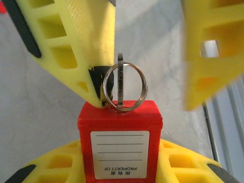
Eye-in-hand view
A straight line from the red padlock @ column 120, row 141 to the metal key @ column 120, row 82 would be 2.7 centimeters long.
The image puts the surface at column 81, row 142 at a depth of 6.8 centimeters.
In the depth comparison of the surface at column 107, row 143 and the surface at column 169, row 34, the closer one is the surface at column 107, row 143.
